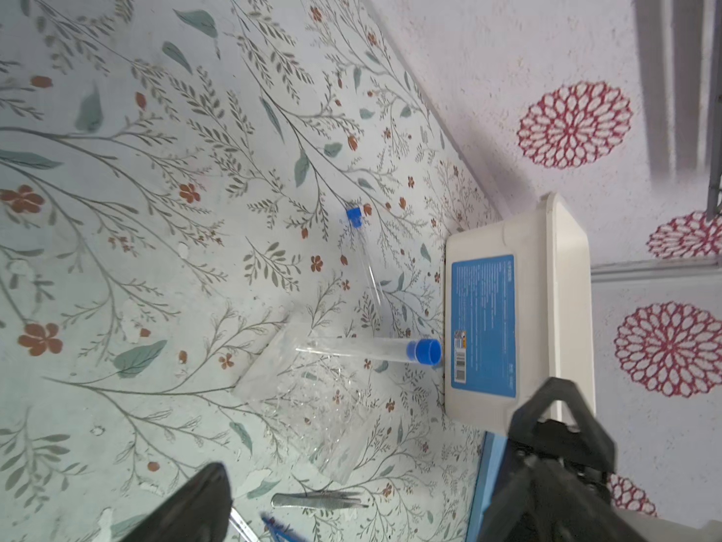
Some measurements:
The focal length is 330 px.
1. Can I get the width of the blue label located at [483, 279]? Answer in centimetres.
9.5 centimetres
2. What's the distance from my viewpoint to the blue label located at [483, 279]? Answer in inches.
19.1 inches
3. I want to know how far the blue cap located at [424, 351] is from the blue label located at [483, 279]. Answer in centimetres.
30.6 centimetres
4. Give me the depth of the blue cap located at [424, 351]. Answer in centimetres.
20.7 centimetres
